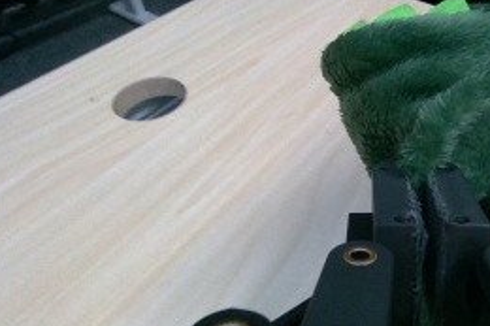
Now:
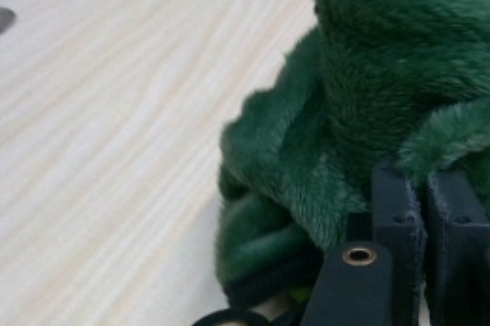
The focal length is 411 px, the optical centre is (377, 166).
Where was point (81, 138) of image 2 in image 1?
[259, 251]
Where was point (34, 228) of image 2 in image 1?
out of view
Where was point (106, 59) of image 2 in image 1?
[273, 156]
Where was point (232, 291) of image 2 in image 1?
out of view
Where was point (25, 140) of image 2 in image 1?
[206, 244]
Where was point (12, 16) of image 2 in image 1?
[182, 88]
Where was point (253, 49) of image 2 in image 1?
hidden
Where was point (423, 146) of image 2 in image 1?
moved
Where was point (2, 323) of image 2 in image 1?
out of view
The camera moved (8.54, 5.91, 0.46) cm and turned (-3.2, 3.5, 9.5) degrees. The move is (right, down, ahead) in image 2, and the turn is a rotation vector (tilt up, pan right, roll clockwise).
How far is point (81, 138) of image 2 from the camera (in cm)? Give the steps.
In image 1: (259, 251)
Lens distortion: small
Corrected for the turn = (259, 251) rotated by (3.2, -3.5, -9.5) degrees = (247, 249)
Shift in x = 247 - 81 = 166 px
Pixels from centre = 247 - 377 = -130 px
Depth = (focal length * move right - pixels from centre * move ahead) / shift = (411 * 8.54 - (-130) * 0.46) / 166 = (3509.94 - (-59.8)) / 166 = 3569.74 / 166 = 21.5 cm
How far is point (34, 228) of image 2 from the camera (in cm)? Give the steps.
In image 1: out of view, so can't triangulate
Depth ~ 17.8 cm
